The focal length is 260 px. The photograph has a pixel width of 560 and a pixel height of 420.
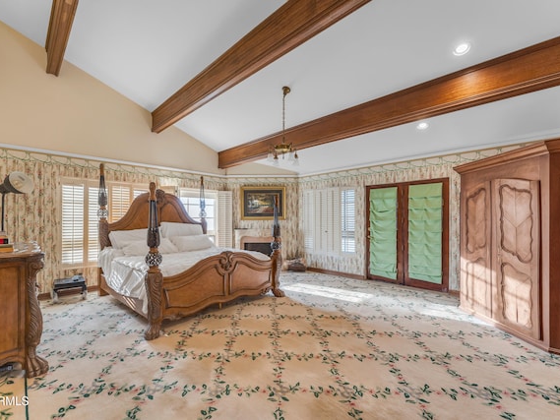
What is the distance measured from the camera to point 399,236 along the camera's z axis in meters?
5.38

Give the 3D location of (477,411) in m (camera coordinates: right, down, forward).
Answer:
(1.37, 1.40, 1.85)

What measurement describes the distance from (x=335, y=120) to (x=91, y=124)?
14.0 ft

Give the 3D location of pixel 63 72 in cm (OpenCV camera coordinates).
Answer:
(-359, -228, 425)

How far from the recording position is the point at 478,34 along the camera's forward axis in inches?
99.4

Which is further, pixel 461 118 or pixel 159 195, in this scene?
pixel 159 195

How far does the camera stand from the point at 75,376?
2148mm

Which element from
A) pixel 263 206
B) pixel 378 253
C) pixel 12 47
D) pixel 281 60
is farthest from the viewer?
pixel 263 206

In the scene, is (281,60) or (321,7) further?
(281,60)

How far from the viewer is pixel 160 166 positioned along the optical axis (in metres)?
5.52

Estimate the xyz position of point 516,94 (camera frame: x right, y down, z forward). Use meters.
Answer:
(2.48, -1.21, 2.82)

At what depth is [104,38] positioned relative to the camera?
138 inches

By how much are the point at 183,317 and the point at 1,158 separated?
3582mm

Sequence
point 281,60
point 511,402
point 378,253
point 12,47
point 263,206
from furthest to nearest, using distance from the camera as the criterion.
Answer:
point 263,206, point 378,253, point 12,47, point 281,60, point 511,402

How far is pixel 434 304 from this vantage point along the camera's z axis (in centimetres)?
417

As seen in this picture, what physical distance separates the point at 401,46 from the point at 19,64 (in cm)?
531

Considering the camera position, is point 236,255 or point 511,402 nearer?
point 511,402

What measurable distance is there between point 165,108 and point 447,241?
5707mm

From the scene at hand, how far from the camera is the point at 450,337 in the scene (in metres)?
2.99

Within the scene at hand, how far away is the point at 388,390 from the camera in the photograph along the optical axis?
204 cm

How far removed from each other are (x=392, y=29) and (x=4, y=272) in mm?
4050

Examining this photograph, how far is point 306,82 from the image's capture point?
3.53 metres

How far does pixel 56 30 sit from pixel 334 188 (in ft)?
17.5
